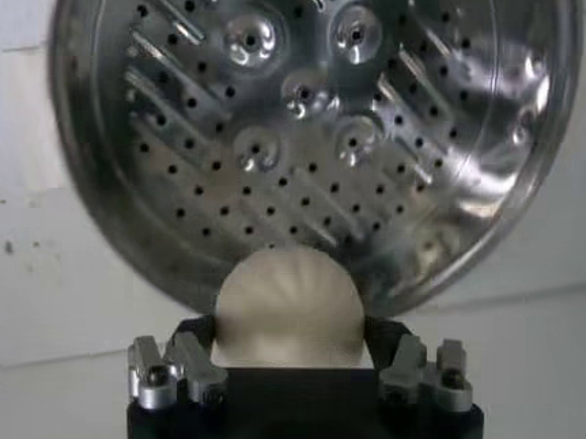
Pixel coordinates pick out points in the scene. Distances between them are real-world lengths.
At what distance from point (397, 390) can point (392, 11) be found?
25.1cm

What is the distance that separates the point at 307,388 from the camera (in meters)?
0.16

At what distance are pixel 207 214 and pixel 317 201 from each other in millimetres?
85

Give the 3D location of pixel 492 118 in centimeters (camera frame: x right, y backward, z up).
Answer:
(14.5, -33.0, 7.3)

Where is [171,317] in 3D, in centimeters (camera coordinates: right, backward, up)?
(-14.8, -53.5, -11.9)

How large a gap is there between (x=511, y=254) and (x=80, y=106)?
53.8 cm

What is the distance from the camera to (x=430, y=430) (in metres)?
0.14

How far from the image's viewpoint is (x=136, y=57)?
287 mm

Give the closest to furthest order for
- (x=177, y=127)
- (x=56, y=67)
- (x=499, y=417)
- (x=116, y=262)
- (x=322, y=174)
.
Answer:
(x=56, y=67) < (x=177, y=127) < (x=322, y=174) < (x=499, y=417) < (x=116, y=262)

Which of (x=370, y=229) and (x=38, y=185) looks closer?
(x=38, y=185)

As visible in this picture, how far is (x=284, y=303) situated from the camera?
0.748 ft

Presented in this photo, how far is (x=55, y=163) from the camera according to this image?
25.3cm

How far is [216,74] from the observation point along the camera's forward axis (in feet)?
0.98

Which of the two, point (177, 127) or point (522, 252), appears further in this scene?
point (522, 252)

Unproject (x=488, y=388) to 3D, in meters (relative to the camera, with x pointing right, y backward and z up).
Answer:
(0.199, -0.462, -0.172)

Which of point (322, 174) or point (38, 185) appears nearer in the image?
point (38, 185)

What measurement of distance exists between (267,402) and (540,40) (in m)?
0.27

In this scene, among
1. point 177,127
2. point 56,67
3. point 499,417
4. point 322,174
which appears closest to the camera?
point 56,67

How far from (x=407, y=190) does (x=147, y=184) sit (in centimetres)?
19.8

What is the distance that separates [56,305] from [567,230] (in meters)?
0.64

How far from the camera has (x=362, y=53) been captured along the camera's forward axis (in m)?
0.31

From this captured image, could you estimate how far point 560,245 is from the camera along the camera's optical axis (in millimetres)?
597

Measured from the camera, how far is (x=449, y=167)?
0.35 meters
